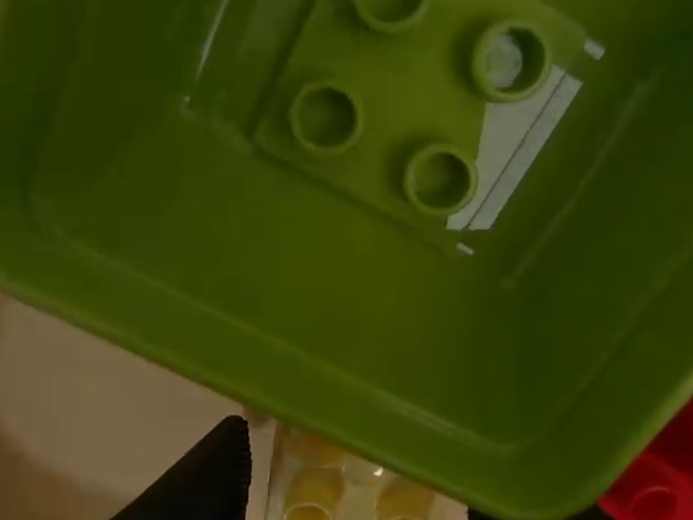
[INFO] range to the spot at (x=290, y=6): 6 cm
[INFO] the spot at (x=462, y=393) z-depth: 6 cm
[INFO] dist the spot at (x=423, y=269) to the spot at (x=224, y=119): 4 cm
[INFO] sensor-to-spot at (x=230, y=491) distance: 8 cm
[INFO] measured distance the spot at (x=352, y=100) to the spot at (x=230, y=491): 6 cm
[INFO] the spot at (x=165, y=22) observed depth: 6 cm
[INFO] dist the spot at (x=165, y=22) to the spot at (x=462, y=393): 6 cm
